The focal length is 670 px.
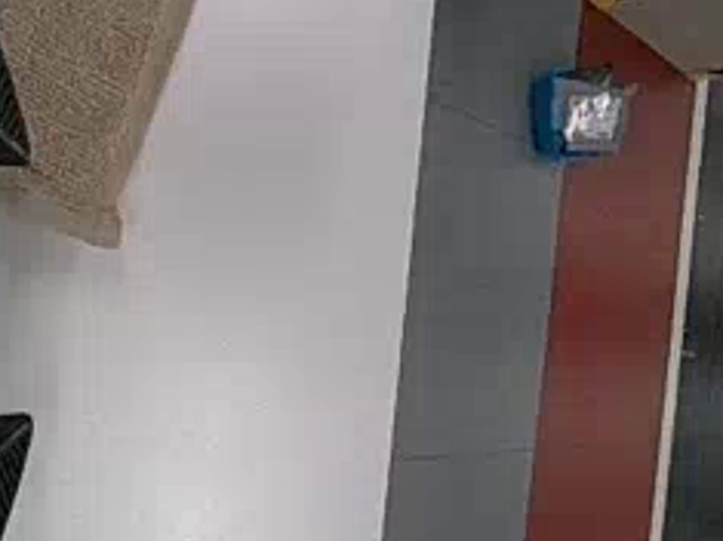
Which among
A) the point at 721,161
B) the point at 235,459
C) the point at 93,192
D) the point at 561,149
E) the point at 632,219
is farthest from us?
the point at 721,161

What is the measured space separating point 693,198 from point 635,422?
0.886m

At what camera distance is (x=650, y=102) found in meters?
2.370

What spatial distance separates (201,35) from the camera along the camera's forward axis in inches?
9.37

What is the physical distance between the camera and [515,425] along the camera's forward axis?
1855 mm

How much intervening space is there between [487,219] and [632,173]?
811mm

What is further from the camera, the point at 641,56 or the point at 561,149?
the point at 641,56

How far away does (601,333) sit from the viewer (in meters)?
2.175

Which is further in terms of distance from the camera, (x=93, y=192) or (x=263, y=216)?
(x=263, y=216)

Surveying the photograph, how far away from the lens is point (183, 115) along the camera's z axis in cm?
23.4

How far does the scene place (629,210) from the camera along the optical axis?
227.9cm

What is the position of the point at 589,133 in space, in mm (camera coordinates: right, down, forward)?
(593, -362, 1861)

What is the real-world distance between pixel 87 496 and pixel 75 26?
153mm

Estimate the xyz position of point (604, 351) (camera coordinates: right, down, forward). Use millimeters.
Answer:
(752, 258, 2200)

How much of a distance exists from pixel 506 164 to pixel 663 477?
1.474 meters

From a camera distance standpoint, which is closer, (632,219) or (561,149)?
(561,149)

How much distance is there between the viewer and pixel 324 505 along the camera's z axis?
0.932ft

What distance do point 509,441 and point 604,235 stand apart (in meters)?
0.748

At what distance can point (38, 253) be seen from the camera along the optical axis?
198mm

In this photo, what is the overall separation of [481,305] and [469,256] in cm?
13.4

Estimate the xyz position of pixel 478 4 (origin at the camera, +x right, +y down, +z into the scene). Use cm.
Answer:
(27.6, -64.4, 167.5)

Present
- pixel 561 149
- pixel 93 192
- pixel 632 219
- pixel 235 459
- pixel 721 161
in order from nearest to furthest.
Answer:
pixel 93 192 → pixel 235 459 → pixel 561 149 → pixel 632 219 → pixel 721 161

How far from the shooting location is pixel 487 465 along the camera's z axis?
1.768 metres
